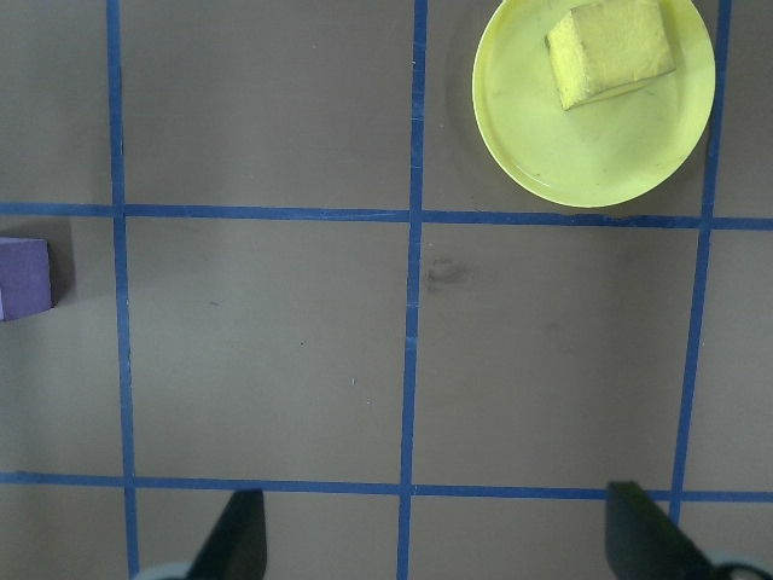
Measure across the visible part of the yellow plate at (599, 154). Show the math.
Physical size ≈ 18.1 cm
Edge pixels: (474, 103), (710, 103)
Apparent size = 710 - 474 = 236 px
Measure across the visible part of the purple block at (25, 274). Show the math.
Physical size ≈ 6.0 cm
Edge pixels: (25, 239), (25, 315)
Apparent size = 315 - 239 = 76 px
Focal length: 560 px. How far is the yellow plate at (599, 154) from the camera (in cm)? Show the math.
Distance from the camera = focal length * physical size / apparent size = 560 * 18.1 / 236 = 42.9 cm
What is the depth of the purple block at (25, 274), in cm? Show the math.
Distance from the camera = focal length * physical size / apparent size = 560 * 6.0 / 76 = 44.2 cm
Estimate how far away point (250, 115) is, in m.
0.444
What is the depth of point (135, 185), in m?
0.453
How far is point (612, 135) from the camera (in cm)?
44.2
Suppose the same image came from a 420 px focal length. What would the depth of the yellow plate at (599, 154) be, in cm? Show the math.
Distance from the camera = focal length * physical size / apparent size = 420 * 18.1 / 236 = 32.2 cm
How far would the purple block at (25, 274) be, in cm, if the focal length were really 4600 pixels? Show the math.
Distance from the camera = focal length * physical size / apparent size = 4600 * 6.0 / 76 = 363.2 cm
